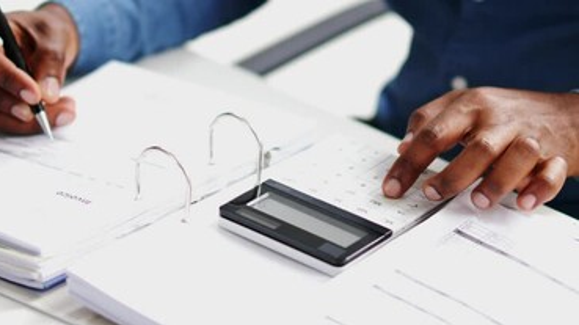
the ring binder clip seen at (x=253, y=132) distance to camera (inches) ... 41.2
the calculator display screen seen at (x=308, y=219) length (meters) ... 0.077
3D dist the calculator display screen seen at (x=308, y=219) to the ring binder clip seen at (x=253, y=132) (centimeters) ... 9.2
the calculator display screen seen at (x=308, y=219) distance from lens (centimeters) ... 98.6
